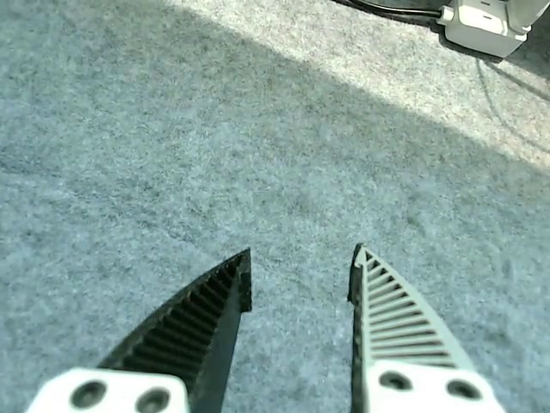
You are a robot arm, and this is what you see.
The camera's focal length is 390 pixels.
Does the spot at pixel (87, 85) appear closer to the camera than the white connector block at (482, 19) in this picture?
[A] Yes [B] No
[A]
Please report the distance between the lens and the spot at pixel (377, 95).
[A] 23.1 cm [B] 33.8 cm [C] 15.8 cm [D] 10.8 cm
[A]
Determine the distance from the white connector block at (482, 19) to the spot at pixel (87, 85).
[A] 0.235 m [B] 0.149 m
[A]
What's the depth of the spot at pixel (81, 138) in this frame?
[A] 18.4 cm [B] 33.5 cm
[A]
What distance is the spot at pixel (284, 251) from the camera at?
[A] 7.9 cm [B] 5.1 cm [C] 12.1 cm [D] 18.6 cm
[D]
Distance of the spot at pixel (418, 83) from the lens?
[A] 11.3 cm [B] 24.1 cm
[B]
